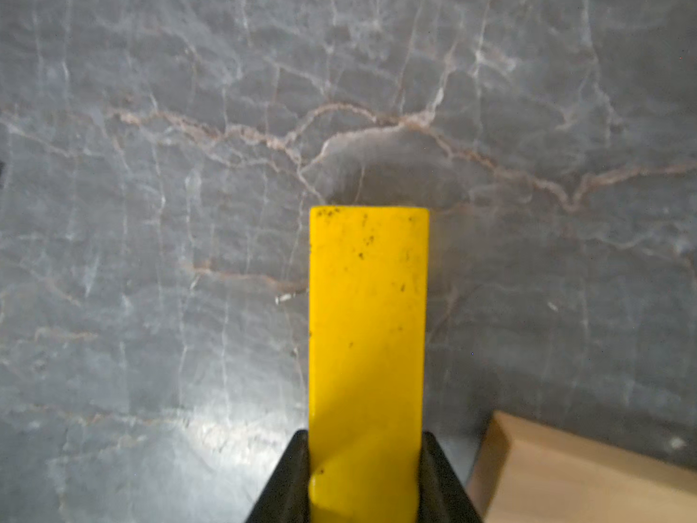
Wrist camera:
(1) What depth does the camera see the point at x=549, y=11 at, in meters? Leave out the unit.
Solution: 0.083
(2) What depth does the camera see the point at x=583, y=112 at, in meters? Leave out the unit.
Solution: 0.086
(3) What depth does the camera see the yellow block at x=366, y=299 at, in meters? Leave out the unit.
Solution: 0.078
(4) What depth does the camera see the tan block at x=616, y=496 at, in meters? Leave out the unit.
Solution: 0.084
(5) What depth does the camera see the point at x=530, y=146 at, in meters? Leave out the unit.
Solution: 0.088
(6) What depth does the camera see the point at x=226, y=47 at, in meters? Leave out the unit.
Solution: 0.091
